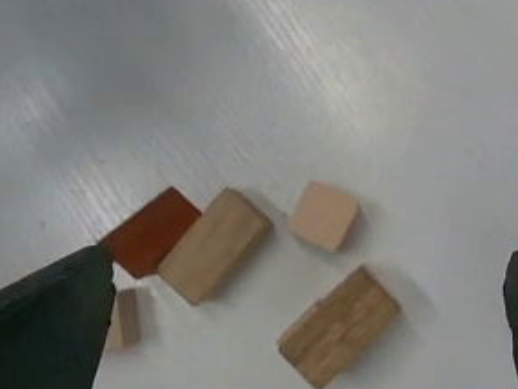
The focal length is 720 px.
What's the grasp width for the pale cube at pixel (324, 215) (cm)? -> I'd estimate 3.0 centimetres.
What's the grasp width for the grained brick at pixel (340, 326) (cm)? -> I'd estimate 3.3 centimetres.
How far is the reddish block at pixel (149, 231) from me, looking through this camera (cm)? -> Maybe 38.6 centimetres.
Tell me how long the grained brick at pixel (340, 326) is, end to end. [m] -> It's 0.059 metres long.
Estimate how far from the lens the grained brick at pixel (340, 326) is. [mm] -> Estimated at 358 millimetres.
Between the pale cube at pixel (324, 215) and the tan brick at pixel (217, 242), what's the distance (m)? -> Somewhere around 0.059 metres.
